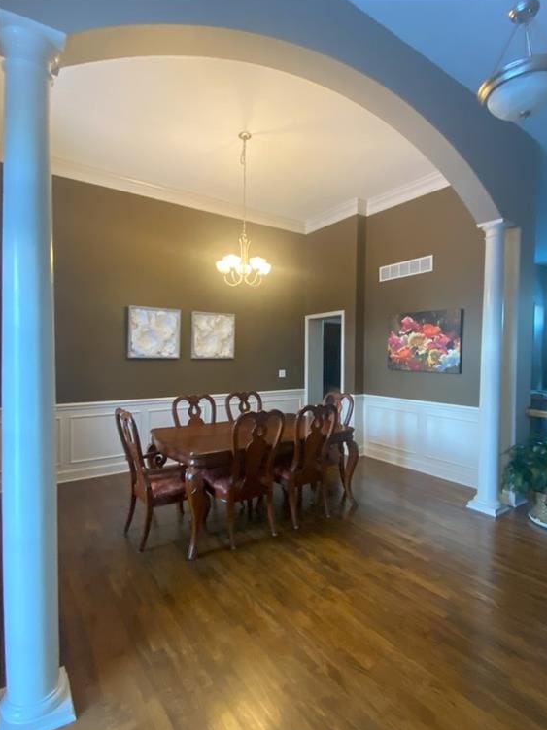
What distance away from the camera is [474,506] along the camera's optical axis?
11.8ft

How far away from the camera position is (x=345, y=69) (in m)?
2.22

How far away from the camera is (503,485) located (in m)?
3.43

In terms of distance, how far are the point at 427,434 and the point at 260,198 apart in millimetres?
3781

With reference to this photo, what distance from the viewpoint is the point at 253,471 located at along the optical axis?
9.71 ft

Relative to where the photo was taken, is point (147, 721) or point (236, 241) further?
point (236, 241)

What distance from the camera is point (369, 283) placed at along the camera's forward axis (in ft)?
17.9

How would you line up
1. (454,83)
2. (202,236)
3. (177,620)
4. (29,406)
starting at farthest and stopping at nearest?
(202,236) → (454,83) → (177,620) → (29,406)

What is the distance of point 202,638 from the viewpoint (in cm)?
197

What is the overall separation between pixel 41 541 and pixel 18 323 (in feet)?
2.72

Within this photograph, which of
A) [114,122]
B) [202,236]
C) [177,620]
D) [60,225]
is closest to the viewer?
[177,620]

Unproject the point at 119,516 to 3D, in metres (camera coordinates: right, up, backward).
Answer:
(-1.37, -1.36, -3.45)

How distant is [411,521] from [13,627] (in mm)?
2888

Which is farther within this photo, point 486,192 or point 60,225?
point 60,225

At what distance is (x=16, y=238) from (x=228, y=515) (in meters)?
2.23

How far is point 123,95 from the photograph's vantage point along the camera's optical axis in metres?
3.13

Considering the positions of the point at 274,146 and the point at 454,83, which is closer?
the point at 454,83

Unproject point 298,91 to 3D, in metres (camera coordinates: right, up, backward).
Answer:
(0.20, 2.17, -3.06)

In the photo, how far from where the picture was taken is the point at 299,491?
3.57 meters

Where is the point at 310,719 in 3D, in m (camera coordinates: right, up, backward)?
(0.15, -1.41, -1.52)

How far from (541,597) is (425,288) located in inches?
133

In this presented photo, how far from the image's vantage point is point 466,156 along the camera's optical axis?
9.73ft

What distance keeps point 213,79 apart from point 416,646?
12.8 feet
